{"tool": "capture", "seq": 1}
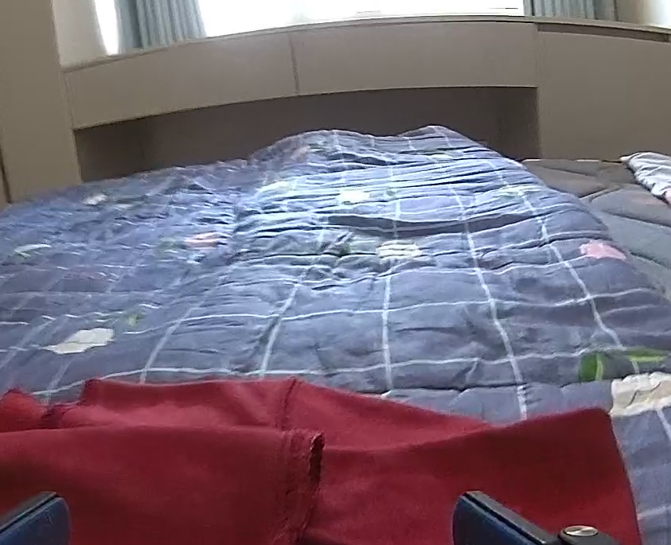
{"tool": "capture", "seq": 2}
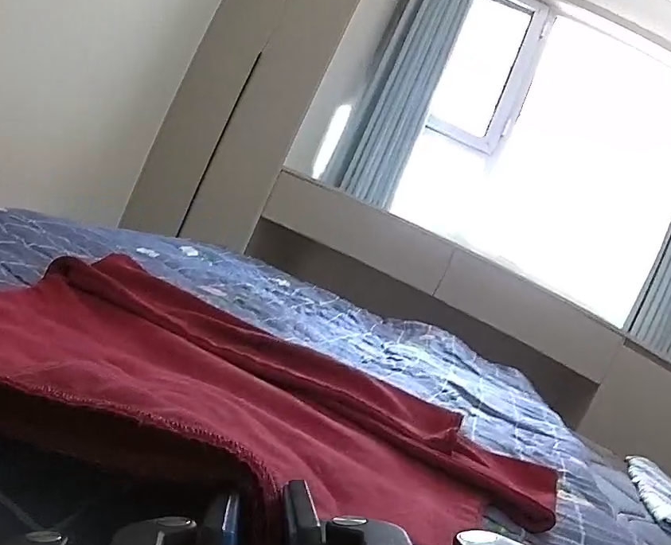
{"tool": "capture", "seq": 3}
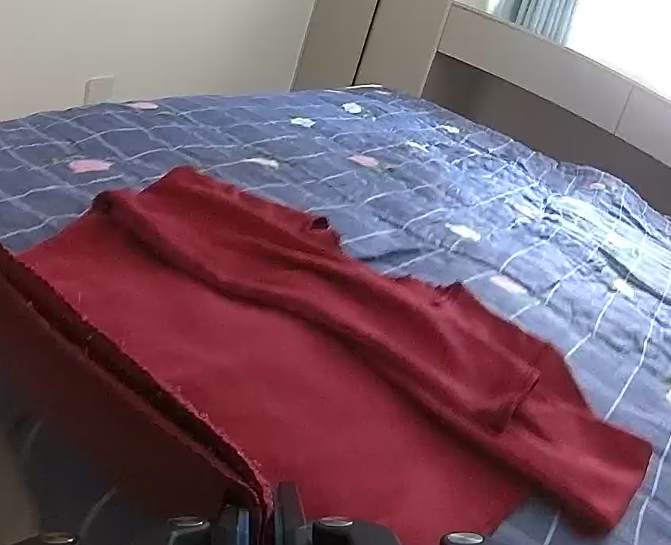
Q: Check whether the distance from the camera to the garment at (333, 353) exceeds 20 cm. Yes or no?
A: Yes.
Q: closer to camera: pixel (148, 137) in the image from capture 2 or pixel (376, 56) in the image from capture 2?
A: Pixel (148, 137) in the image from capture 2.
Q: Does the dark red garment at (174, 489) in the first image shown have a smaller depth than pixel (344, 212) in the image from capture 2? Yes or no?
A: Yes.
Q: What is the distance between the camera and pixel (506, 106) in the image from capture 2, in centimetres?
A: 265.6 cm.
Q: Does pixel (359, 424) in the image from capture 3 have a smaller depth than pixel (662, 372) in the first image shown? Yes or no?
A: No.
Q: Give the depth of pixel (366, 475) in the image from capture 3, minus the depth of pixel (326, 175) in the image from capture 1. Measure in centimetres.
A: -55.9 cm.
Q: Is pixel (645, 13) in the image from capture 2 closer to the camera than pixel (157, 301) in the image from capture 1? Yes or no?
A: No.
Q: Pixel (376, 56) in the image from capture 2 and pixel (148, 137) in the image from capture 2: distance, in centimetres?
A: 107.5 cm.
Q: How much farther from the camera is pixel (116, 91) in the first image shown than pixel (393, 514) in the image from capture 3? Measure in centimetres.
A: 131.9 cm.
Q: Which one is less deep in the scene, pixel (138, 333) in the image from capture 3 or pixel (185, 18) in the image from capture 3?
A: Pixel (138, 333) in the image from capture 3.
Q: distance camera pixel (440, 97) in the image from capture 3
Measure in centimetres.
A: 222.9 cm.
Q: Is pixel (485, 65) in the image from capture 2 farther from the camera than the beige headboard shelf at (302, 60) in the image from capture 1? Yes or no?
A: Yes.
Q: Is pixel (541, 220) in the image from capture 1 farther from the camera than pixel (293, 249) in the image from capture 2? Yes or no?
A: No.
